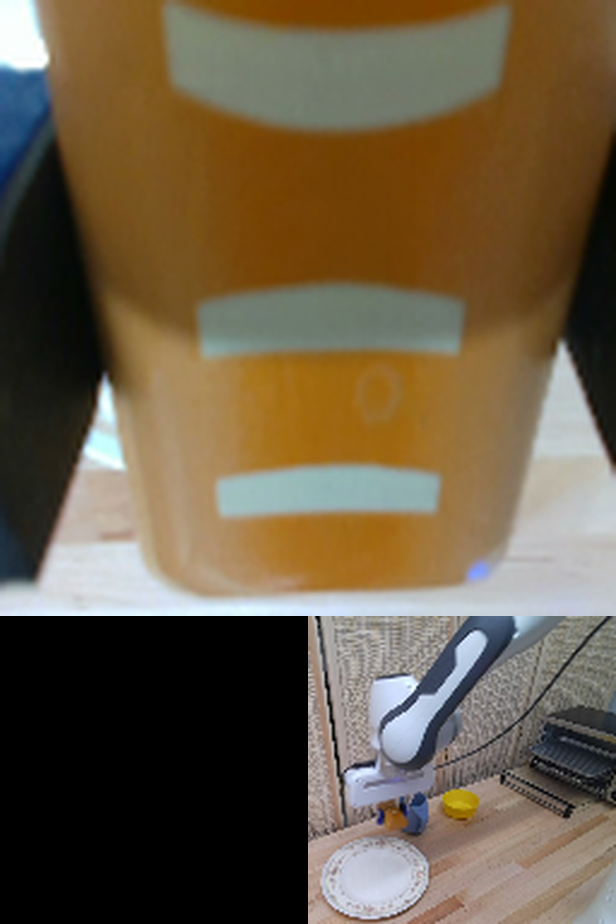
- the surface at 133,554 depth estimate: 301 mm
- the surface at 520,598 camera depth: 307 mm
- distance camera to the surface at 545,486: 276 mm
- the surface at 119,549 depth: 300 mm
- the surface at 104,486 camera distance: 282 mm
